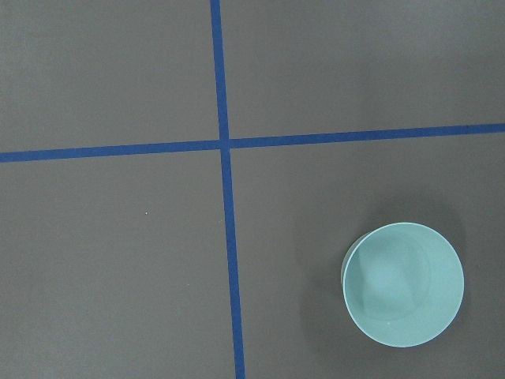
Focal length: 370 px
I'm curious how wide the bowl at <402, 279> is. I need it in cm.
12.1
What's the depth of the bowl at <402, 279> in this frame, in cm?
39.7
